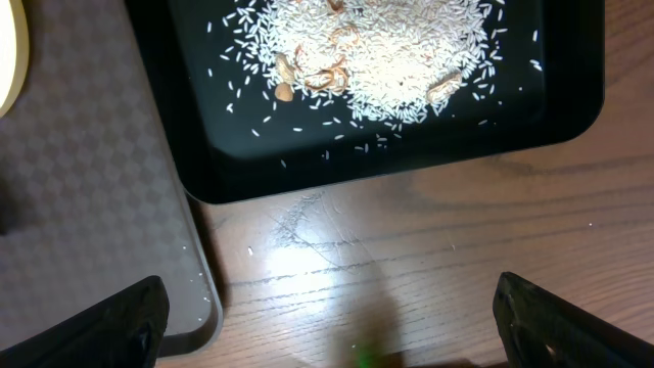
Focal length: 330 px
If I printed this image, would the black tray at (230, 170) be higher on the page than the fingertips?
yes
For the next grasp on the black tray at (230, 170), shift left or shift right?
left
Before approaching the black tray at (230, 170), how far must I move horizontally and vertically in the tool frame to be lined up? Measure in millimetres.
left by 74, down by 28
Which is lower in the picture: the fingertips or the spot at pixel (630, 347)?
the spot at pixel (630, 347)
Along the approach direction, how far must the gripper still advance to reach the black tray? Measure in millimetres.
168
